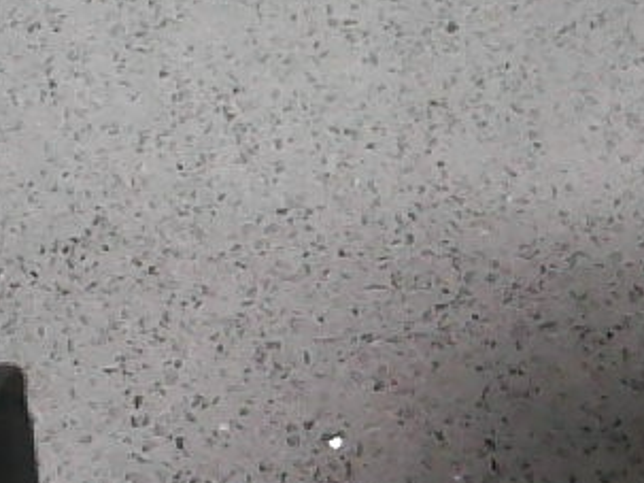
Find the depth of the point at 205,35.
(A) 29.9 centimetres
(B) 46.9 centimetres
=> A
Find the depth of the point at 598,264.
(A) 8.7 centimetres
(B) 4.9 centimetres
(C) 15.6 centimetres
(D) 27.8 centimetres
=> D
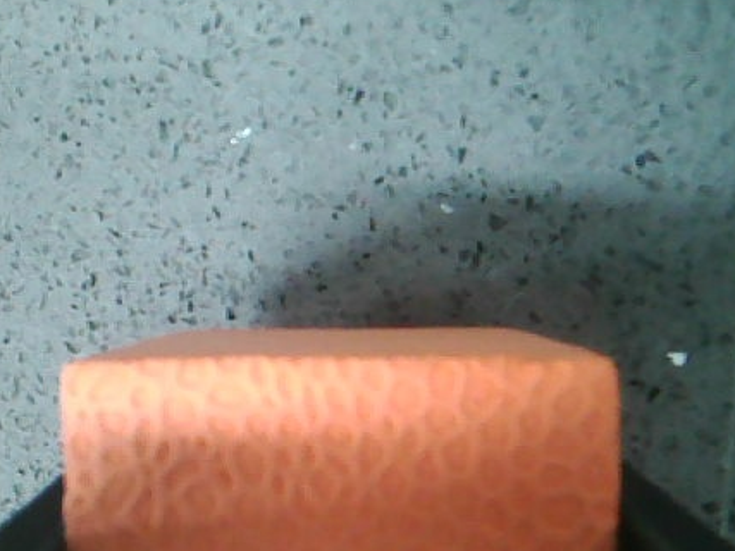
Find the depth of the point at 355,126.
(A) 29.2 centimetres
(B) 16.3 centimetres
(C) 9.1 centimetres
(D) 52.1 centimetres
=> B
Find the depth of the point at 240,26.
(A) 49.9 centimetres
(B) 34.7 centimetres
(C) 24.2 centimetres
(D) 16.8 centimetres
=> D
